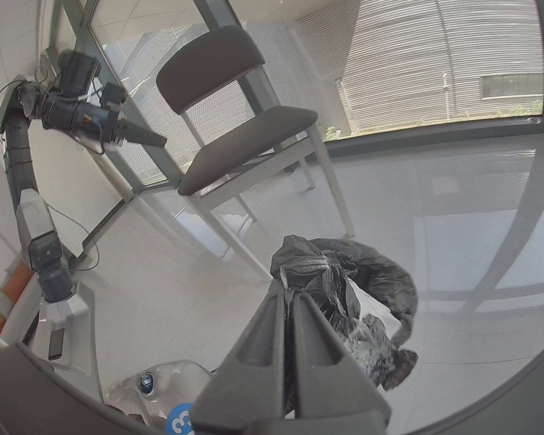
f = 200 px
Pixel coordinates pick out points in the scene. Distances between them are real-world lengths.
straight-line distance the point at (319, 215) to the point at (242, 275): 38.9 centimetres
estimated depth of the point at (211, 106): 116.7 centimetres
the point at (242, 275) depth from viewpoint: 77.0 centimetres
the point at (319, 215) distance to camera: 79.6 centimetres
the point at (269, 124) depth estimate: 45.5 centimetres
